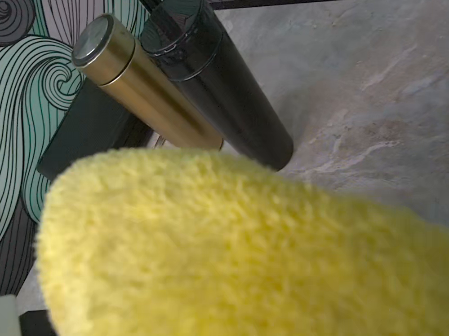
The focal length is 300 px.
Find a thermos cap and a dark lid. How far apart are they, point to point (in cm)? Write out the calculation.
Thermos cap: at (102, 52), depth ~ 29.5 cm
Dark lid: at (183, 30), depth ~ 22.8 cm
Difference across the image ~ 8.7 cm
Depth difference = 29.5 - 22.8 = 6.7 cm
Total distance = sqrt(difference across the image**2 + depth difference**2) = sqrt(8.7**2 + 6.7**2) = 11.0 cm
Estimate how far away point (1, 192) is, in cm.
58.6
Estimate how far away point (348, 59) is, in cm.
41.0
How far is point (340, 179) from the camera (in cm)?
35.9
